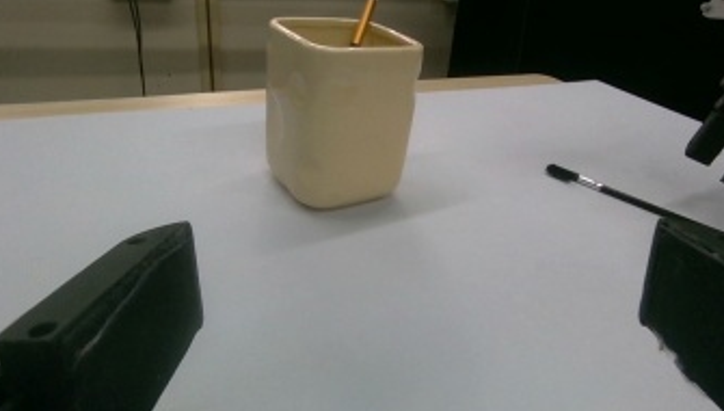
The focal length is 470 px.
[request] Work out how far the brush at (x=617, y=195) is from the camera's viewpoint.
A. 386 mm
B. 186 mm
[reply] A.
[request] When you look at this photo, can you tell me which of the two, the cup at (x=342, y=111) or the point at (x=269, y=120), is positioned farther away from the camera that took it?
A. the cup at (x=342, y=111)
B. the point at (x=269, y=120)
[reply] B.
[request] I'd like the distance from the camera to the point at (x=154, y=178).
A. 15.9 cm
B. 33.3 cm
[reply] B.
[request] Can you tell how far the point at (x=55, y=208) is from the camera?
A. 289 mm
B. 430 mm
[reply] A.
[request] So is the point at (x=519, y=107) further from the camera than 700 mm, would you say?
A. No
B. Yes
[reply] A.
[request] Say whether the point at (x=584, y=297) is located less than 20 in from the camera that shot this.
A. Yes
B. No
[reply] A.
